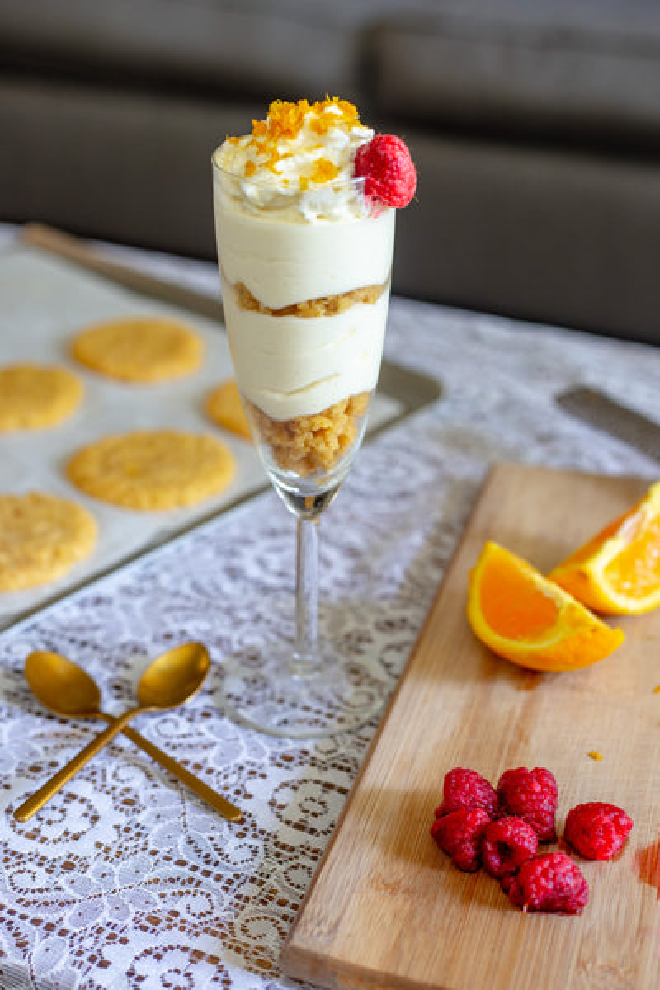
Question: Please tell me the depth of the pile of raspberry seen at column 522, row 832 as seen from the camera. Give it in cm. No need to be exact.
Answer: Approximately 46 centimeters.

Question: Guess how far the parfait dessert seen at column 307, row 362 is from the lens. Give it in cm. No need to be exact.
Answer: That's 50 centimeters.

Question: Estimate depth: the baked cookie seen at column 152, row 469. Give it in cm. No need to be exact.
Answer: About 68 centimeters.

